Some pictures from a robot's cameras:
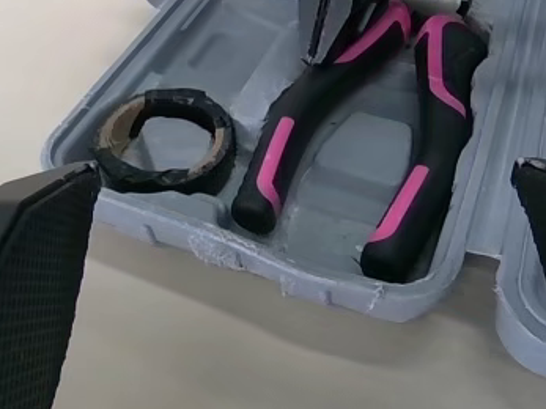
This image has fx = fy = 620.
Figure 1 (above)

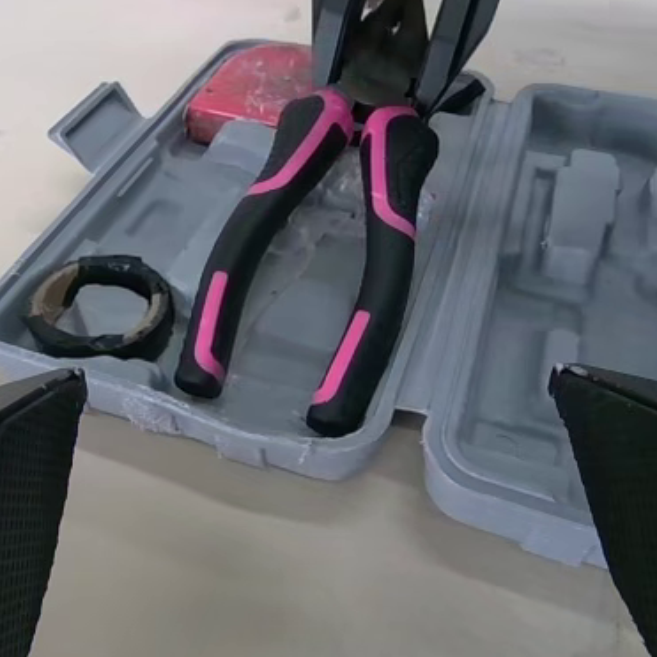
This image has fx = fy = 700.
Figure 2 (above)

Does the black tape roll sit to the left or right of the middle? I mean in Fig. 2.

Left

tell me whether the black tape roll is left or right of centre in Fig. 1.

Left

